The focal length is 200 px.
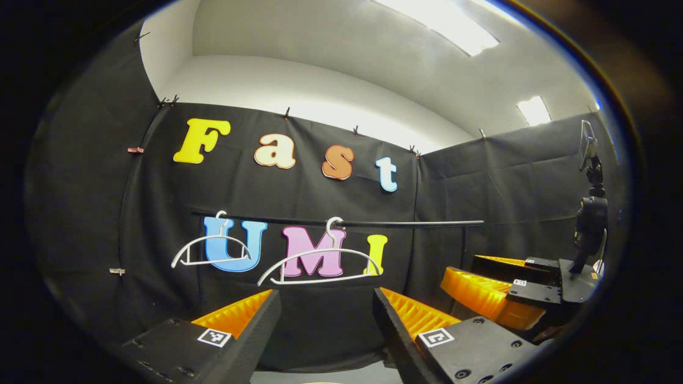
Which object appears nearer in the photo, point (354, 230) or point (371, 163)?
point (354, 230)

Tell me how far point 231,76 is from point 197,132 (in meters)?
0.963

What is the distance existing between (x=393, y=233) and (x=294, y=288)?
689mm

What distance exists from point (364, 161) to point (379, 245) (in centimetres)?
60.8

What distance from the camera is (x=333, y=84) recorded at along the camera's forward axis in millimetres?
1818

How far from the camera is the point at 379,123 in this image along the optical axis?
184.1cm

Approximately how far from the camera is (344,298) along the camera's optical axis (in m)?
0.915

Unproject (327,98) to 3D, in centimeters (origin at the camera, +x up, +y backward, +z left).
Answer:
(102.5, -169.3, 12.3)

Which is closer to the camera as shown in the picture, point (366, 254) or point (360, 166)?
point (366, 254)

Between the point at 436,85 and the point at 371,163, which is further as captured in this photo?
the point at 436,85

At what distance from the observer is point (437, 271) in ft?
3.297

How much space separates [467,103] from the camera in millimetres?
2016

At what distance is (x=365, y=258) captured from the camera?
1030mm

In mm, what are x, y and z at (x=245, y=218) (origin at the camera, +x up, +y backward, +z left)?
(-89, -533, 289)

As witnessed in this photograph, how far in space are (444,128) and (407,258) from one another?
2059 millimetres

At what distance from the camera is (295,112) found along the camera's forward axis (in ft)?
3.907

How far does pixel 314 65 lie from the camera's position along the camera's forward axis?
1.854m
